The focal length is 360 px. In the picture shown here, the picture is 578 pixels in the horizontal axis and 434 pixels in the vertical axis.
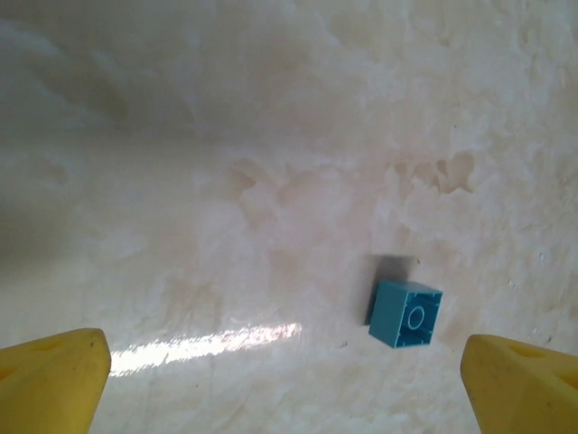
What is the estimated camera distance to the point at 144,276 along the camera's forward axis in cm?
13.4

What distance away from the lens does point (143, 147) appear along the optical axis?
126mm

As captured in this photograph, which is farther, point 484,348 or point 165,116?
point 165,116

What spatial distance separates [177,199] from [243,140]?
0.036m

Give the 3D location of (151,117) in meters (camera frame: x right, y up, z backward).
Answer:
(-0.047, 0.036, -0.126)

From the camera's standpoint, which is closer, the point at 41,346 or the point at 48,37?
the point at 41,346

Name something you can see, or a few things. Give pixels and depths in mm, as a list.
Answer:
- tabletop (272, 136): 152 mm
- small blue brick (406, 313): 190 mm

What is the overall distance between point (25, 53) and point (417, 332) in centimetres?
21.2

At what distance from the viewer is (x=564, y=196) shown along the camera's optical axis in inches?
12.39

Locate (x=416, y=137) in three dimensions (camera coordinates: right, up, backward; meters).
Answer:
(0.075, 0.046, -0.200)

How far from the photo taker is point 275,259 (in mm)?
164

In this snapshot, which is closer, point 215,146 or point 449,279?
point 215,146

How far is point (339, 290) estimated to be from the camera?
18.8 cm

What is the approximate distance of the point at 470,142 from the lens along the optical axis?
0.227m

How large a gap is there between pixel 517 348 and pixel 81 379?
10.2cm

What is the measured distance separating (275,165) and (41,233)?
9.0 centimetres

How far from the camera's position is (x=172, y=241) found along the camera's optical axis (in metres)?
0.137

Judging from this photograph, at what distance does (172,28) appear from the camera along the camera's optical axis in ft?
0.408
